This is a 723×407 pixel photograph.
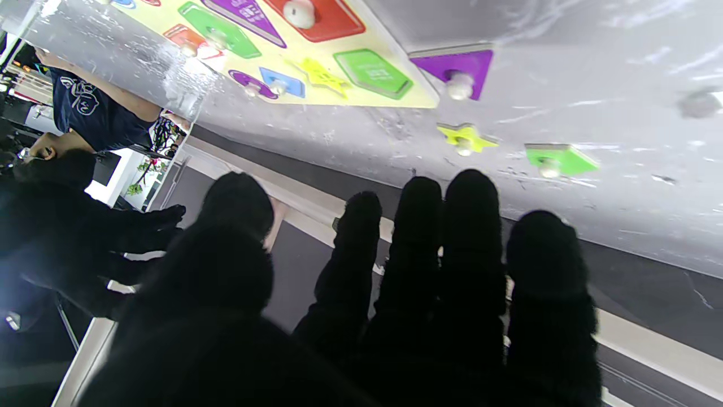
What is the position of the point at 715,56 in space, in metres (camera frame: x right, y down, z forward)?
(0.110, -0.045, 0.093)

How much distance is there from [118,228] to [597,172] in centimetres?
44.3

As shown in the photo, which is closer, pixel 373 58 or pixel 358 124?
pixel 373 58

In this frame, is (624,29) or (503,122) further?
(503,122)

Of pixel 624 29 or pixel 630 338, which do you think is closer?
pixel 624 29

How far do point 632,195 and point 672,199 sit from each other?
0.021 meters

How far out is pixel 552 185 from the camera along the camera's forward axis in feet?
0.821

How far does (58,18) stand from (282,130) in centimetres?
27.7

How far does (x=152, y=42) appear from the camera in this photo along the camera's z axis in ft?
0.967

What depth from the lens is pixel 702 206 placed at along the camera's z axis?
0.187 metres

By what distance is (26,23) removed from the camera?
16.49 inches

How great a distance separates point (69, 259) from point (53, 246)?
0.017 metres

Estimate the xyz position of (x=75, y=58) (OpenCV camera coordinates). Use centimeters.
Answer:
(-52.5, -25.5, 54.9)

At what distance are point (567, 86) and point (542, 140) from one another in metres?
0.058

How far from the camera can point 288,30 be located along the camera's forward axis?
6.78 inches

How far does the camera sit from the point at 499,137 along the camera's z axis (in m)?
0.205

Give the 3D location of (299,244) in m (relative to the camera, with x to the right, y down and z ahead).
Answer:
(-0.148, 0.102, 0.701)

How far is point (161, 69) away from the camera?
0.385 m

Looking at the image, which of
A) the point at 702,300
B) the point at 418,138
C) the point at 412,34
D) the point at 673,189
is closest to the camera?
the point at 412,34

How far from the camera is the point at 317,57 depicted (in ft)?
0.629

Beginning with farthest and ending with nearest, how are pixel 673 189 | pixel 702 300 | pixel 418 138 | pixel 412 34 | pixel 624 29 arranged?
pixel 702 300 > pixel 418 138 > pixel 673 189 > pixel 412 34 > pixel 624 29

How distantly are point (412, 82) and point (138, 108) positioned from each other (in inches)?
41.80

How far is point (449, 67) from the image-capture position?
151mm
